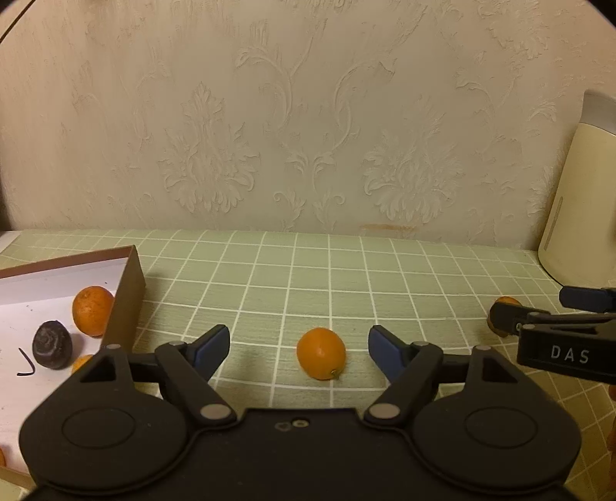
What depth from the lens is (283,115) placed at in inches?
11.98

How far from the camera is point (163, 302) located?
0.783 ft

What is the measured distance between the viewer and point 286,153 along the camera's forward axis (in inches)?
12.92

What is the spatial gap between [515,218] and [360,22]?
1.138 ft

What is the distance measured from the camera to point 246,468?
4.4 cm

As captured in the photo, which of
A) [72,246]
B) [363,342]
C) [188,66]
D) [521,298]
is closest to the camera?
[363,342]

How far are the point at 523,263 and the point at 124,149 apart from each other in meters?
0.580

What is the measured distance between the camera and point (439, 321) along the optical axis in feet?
0.739

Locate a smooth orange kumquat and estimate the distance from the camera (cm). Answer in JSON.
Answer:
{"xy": [322, 352], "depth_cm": 16.9}

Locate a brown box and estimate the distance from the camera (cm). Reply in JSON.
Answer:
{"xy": [129, 293], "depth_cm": 20.2}

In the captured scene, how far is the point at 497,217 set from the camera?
0.348 metres

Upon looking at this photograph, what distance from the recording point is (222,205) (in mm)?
367

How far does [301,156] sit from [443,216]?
207mm

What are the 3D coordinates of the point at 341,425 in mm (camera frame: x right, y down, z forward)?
(9, 37, 58)

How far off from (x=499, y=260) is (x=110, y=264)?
0.450 m

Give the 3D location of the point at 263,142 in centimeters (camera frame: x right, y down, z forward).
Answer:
(-4.7, -14.4, 32.2)

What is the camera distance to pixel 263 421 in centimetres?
5.8

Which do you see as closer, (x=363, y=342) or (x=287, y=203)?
(x=363, y=342)

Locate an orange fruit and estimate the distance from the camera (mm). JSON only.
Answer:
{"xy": [92, 310], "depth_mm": 177}

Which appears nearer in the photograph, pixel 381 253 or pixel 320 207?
pixel 381 253

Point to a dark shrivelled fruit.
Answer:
[52,345]
